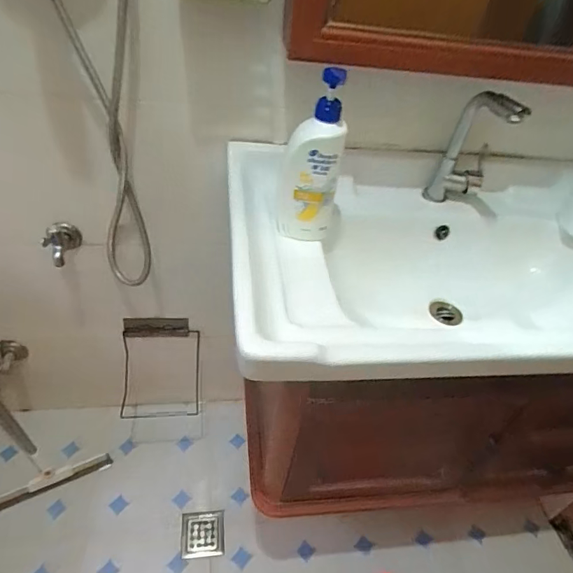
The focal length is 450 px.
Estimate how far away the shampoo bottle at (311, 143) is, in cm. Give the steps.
Opposite edges: (331, 66), (300, 240)
Actual span ≈ 25.7 cm
Apparent span = √((331 - 300)² + (240 - 66)²) = 177 px
Distance from the camera = focal length · actual span / apparent span = 450 · 25.7 / 177 = 65.3 cm
